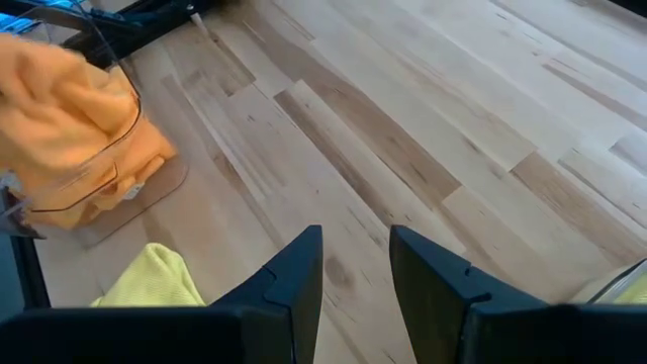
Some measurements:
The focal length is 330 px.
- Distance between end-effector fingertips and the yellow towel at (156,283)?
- 10.3 inches
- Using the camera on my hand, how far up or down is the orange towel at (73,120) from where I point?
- 0.2 inches up
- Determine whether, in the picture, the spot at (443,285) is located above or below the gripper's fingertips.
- below
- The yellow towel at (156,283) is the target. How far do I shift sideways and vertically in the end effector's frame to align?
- 6.6 inches left / 5.3 inches down
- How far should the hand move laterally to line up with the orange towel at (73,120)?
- 9.6 inches left
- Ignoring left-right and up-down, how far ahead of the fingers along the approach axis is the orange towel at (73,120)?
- 7.8 inches
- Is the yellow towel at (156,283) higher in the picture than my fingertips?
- no
